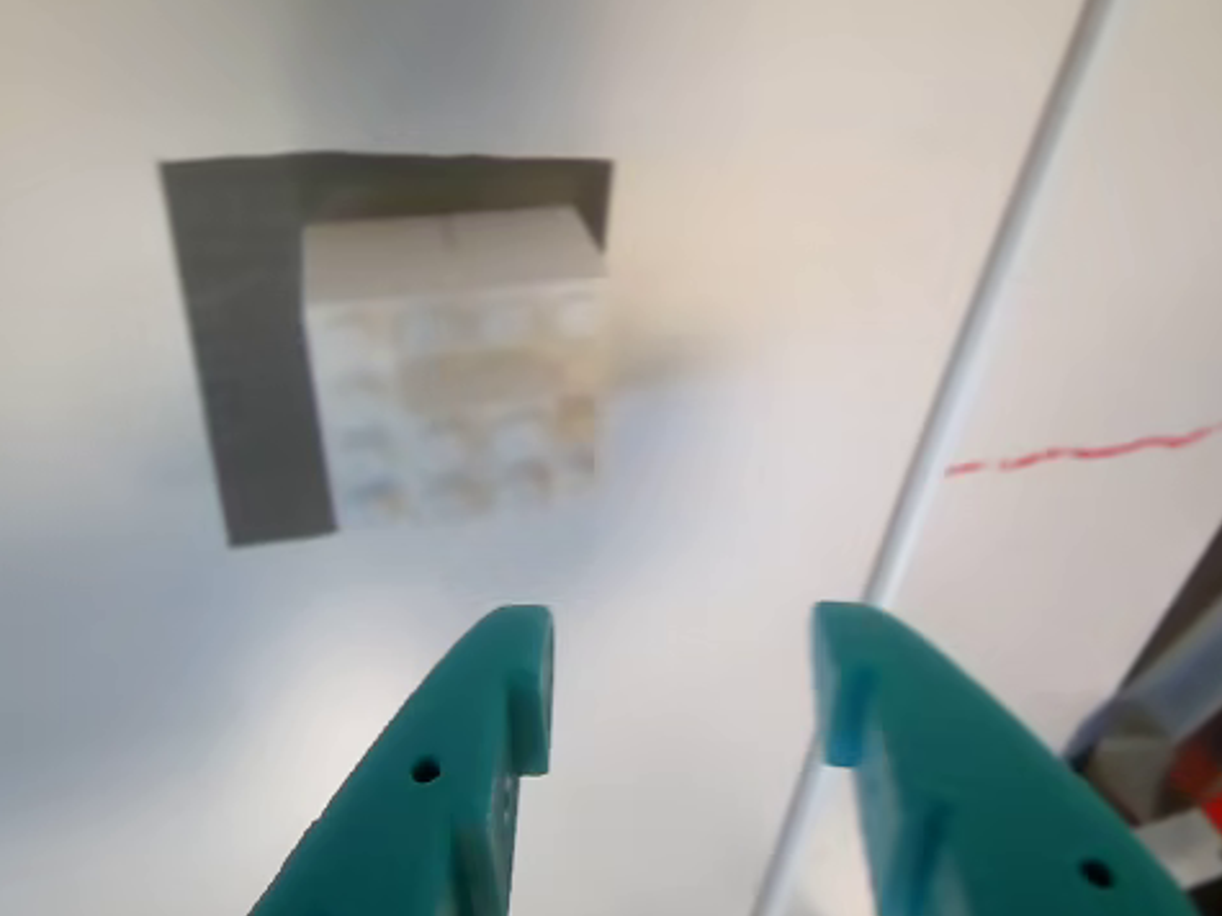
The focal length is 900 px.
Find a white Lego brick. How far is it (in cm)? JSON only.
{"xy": [454, 325], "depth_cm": 8.9}
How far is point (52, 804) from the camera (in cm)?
14.0
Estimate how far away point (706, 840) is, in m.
0.21
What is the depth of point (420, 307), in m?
0.09
